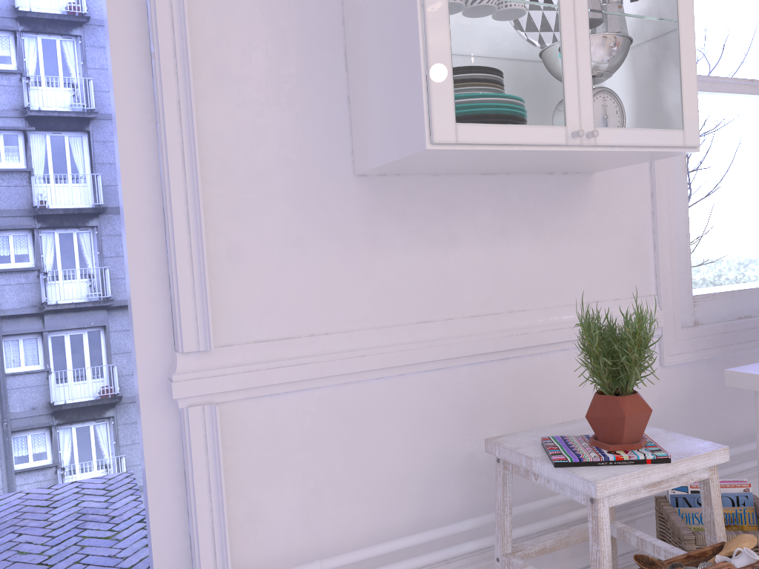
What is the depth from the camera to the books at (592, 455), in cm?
150.5
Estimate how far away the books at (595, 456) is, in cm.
150.5
